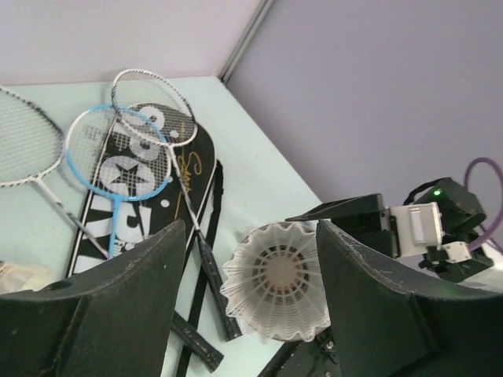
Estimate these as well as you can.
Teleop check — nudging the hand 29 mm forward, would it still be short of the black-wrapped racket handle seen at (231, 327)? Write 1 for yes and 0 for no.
1

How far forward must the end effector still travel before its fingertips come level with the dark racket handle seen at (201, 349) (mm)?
Approx. 27 mm.

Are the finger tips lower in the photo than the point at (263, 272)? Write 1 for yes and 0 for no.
0.

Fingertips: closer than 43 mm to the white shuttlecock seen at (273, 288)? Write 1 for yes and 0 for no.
0

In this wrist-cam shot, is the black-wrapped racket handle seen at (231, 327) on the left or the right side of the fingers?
Left, I think.

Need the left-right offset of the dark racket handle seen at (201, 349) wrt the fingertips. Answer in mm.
78 mm left, more or less.

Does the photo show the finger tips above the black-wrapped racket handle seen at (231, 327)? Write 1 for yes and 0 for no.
1.

